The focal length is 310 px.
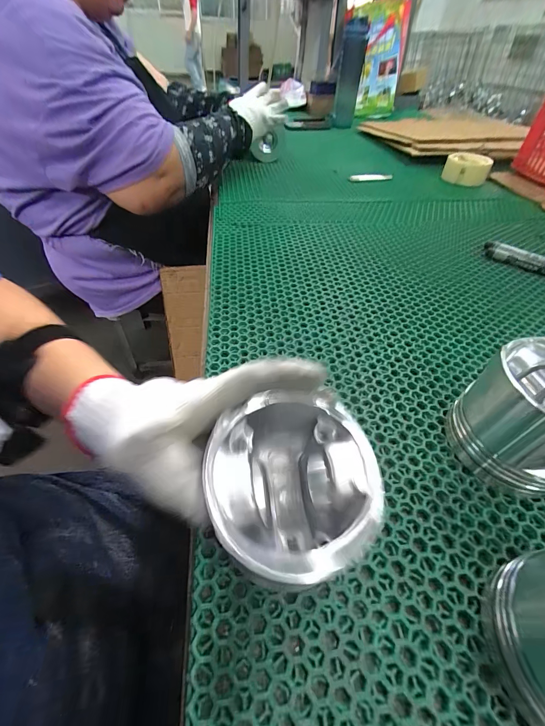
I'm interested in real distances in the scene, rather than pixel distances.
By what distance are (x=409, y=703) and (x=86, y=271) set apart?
859 millimetres

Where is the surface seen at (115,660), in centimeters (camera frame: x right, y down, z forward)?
(-14.2, 26.8, 27.5)

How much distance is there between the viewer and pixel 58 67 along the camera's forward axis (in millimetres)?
453

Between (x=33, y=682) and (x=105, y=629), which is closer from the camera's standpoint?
(x=33, y=682)

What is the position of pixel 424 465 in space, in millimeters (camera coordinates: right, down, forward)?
(126, 85, 253)

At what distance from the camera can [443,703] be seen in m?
0.166

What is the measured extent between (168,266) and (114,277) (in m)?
0.131

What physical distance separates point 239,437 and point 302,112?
5.117 ft

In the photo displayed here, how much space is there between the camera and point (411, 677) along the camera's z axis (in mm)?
172

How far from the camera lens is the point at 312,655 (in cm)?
17.7

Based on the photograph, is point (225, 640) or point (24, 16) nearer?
point (225, 640)

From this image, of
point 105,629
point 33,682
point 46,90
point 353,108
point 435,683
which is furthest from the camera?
point 353,108

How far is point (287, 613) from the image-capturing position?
18.9cm

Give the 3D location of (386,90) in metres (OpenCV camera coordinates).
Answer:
(0.444, -1.058, 1.186)

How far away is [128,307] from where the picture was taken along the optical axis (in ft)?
2.702

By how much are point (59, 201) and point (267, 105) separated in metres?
0.498

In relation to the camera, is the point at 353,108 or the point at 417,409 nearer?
the point at 417,409

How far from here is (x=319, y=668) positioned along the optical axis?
17.3 cm

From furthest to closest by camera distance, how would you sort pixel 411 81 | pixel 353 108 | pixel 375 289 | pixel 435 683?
1. pixel 411 81
2. pixel 353 108
3. pixel 375 289
4. pixel 435 683

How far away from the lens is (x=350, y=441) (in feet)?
0.578

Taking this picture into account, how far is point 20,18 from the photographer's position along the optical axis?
1.414 ft

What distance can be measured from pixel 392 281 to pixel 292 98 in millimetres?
1228

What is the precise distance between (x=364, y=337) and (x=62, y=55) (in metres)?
0.598
